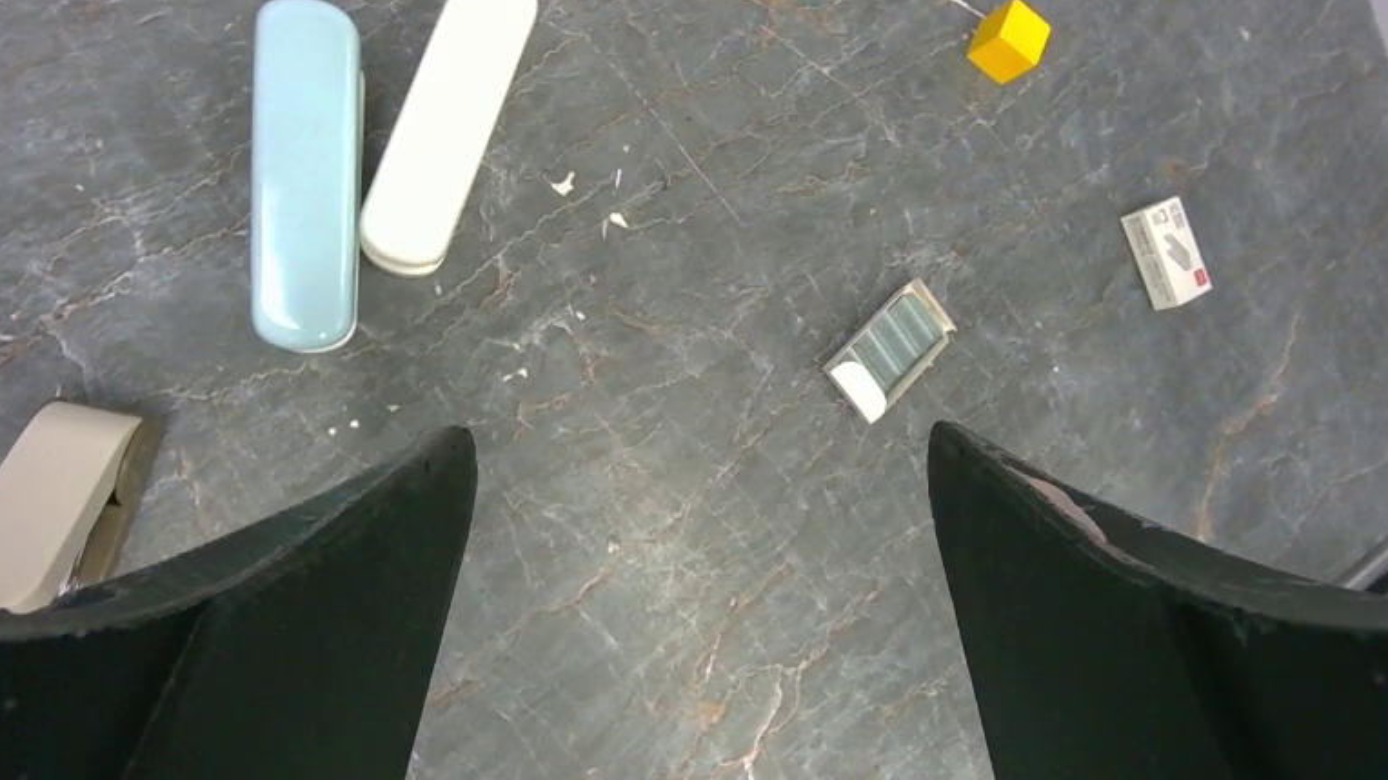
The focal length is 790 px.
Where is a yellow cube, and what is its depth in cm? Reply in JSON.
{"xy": [1009, 42], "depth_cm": 37.6}
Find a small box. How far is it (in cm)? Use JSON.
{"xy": [1158, 233], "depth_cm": 41.4}
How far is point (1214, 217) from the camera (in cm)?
45.8
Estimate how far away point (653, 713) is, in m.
0.30
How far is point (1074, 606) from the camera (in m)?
0.09
